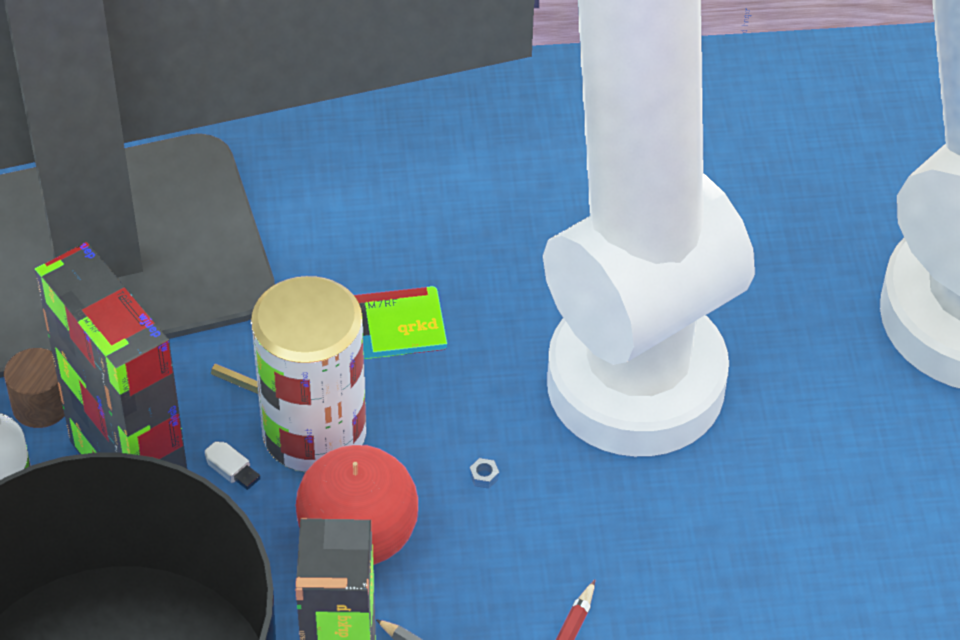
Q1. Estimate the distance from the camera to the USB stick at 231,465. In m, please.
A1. 1.51

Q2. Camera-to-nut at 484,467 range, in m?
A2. 1.52

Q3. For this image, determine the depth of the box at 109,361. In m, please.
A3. 1.35

